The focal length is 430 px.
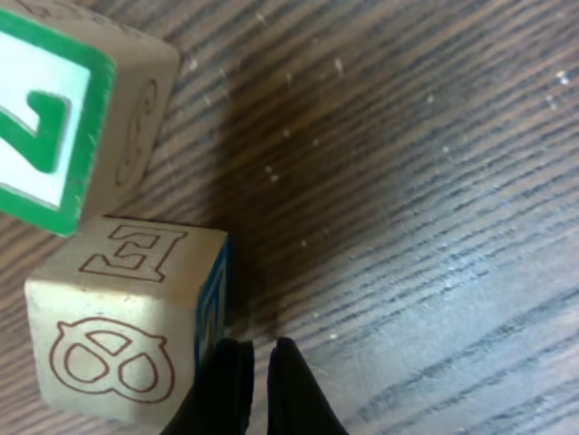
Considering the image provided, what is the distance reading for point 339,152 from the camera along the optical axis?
0.088 meters

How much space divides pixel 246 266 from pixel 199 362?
0.088 ft

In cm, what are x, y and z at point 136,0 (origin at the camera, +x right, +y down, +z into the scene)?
(-2.9, -4.1, 7.8)

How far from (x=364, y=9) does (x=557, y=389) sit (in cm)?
9.5

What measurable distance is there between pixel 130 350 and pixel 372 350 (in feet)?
0.188

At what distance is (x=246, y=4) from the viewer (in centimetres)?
7.8

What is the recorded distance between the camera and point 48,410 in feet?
0.397

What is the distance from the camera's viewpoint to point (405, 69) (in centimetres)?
8.1

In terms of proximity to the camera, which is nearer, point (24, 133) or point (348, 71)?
point (24, 133)

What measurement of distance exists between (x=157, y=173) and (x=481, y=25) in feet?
0.222

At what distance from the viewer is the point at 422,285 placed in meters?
0.098

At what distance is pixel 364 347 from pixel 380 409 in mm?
19

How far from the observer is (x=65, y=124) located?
0.057m

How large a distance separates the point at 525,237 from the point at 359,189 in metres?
0.035

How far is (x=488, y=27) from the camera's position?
0.078m

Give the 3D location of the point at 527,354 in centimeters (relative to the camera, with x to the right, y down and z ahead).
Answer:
(5.3, 3.1, 10.3)

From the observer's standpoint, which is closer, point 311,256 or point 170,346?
point 170,346

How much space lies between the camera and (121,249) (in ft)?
0.274

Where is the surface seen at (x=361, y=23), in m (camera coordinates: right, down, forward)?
(0.013, -0.035, 0.078)

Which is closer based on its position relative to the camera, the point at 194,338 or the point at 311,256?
the point at 194,338

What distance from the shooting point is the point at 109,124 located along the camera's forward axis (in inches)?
2.32
